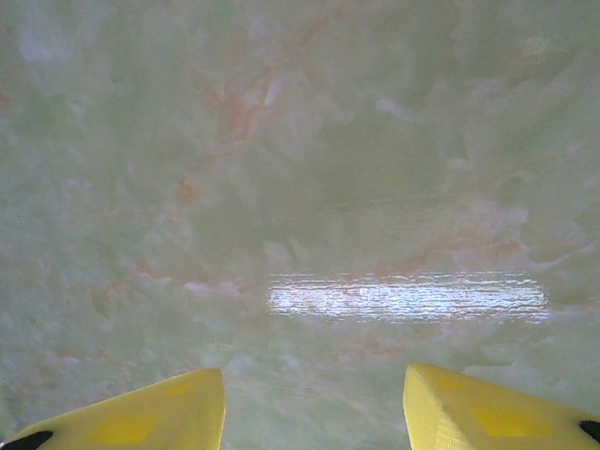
<question>Is the spot at x=20, y=391 or the spot at x=115, y=113 the nearer one?</question>
<answer>The spot at x=115, y=113.</answer>
<question>distance from camera to the spot at x=6, y=345? Roughly is fine.</question>
<answer>13 inches.</answer>
<question>I'd like the distance from the camera to the spot at x=226, y=324. Roughly is fine.</question>
<answer>9 inches.</answer>
